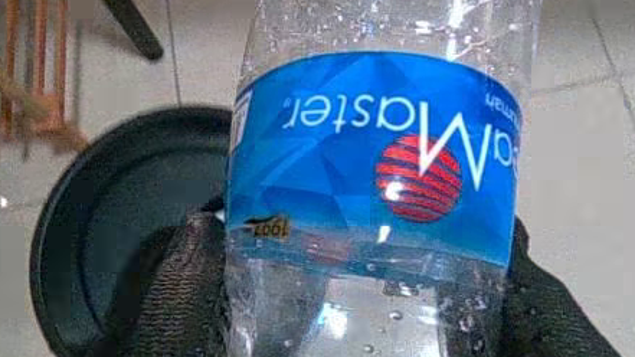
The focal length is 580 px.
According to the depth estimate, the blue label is 7 cm from the camera.
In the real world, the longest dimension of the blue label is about 4 cm.
